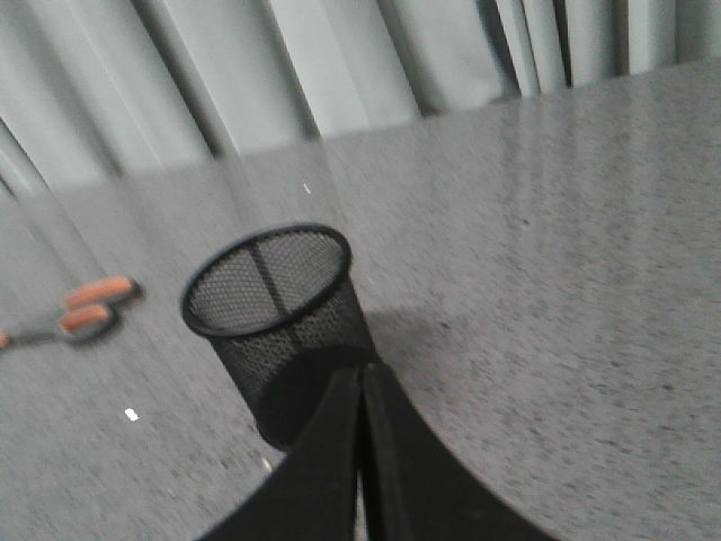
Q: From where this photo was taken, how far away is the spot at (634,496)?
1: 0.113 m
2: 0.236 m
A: 2
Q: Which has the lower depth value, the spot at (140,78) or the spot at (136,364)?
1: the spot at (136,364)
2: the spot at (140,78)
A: 1
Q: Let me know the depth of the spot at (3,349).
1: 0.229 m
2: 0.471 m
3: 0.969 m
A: 2
